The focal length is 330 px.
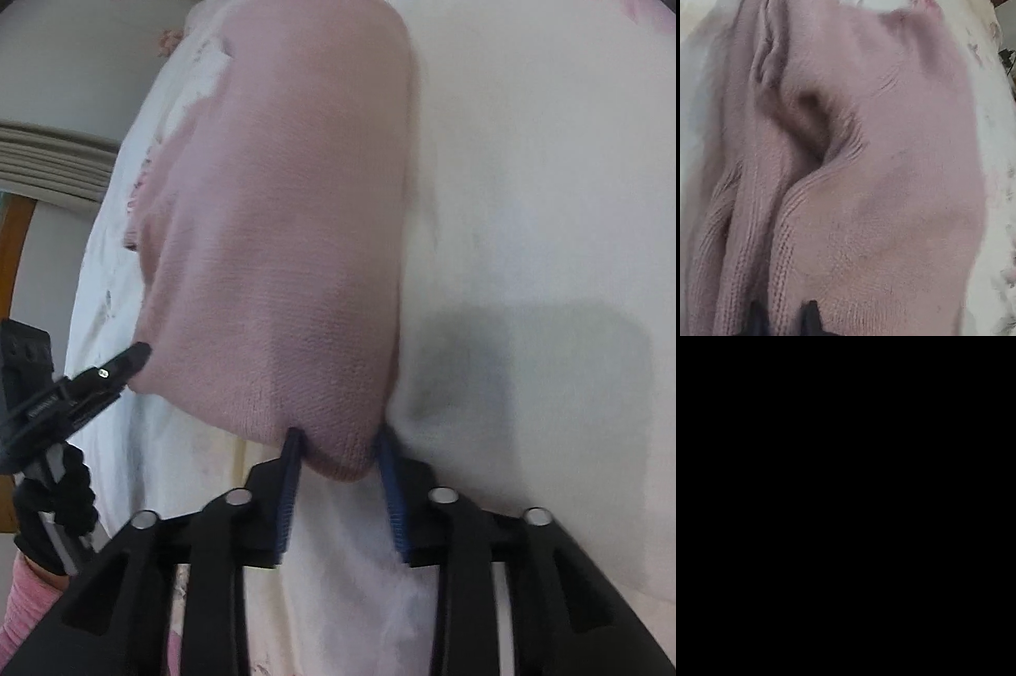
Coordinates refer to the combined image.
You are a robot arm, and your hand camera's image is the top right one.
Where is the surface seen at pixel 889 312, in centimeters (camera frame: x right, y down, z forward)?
(2.1, 6.3, 13.4)

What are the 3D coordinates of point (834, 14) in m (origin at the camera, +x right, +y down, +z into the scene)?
(-0.004, -0.096, 0.188)

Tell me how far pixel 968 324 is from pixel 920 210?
19.4 centimetres

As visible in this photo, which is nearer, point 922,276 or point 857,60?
point 922,276

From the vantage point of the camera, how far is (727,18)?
0.613ft

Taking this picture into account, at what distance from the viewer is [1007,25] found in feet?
6.010

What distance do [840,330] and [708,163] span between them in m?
0.093

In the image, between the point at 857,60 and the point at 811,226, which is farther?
the point at 857,60

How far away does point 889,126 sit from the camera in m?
0.172

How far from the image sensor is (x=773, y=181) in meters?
0.124

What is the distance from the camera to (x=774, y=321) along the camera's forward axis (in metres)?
0.097

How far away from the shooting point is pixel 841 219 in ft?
0.432

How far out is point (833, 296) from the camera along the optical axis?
0.388 feet

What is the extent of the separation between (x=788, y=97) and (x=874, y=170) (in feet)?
0.168

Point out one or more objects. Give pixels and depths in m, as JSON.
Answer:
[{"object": "pink knit garment", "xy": [864, 181], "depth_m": 0.146}]

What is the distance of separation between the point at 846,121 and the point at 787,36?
0.053 metres

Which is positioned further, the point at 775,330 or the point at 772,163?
the point at 772,163

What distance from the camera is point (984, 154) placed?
475 millimetres
